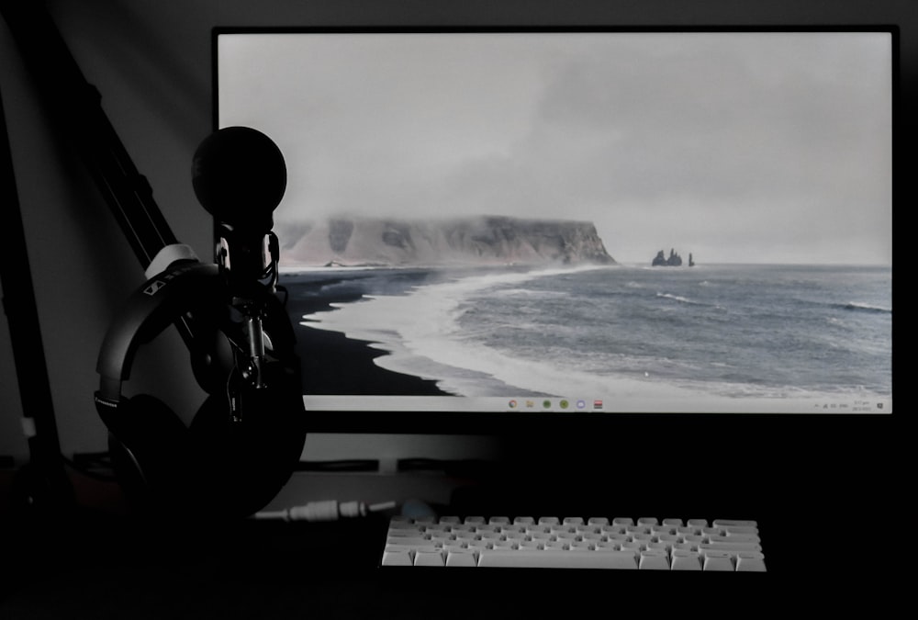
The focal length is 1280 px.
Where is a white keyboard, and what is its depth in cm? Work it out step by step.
Pixel: (576, 544)
Endpoints: (386, 541), (760, 546)
Apparent span = √((760 - 386)² + (546 - 541)²) = 374 px
Real span ≈ 29.2 cm
Distance = focal length · real span / apparent span = 1280 · 29.2 / 374 = 99.9 cm
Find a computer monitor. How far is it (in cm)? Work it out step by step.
Pixel: (580, 219)
Endpoints: (282, 201), (888, 238)
Apparent span = √((888 - 282)² + (238 - 201)²) = 607 px
Real span ≈ 54.8 cm
Distance = focal length · real span / apparent span = 1280 · 54.8 / 607 = 115.6 cm
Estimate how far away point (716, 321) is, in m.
1.16
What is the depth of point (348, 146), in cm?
115.9
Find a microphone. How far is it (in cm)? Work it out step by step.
Pixel: (244, 226)
Endpoints: (233, 127), (258, 386)
Apparent span = √((258 - 233)² + (386 - 127)²) = 260 px
Real span ≈ 15.9 cm
Distance = focal length · real span / apparent span = 1280 · 15.9 / 260 = 78.3 cm
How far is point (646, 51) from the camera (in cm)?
114.6
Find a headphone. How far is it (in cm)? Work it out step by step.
Pixel: (224, 423)
Endpoints: (173, 264), (226, 515)
Apparent span = √((226 - 173)² + (515 - 264)²) = 257 px
Real span ≈ 16.6 cm
Distance = focal length · real span / apparent span = 1280 · 16.6 / 257 = 82.7 cm
